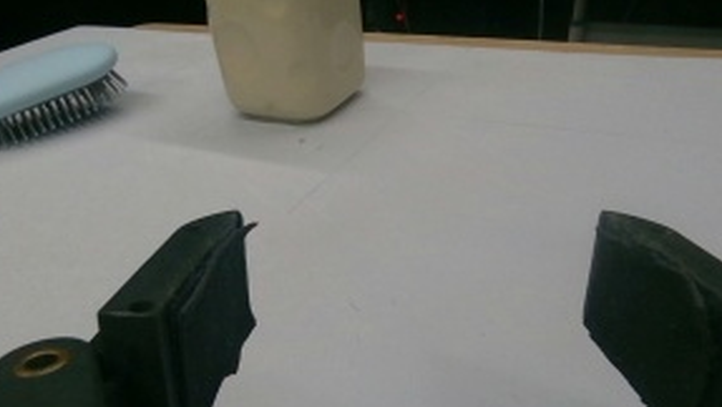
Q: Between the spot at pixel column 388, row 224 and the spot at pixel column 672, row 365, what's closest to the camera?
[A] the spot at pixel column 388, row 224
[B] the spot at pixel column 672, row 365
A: [B]
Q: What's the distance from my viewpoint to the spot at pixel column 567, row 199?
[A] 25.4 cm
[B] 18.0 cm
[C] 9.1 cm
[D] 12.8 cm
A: [A]
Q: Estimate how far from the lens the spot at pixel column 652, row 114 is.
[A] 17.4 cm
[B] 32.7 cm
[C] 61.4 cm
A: [B]
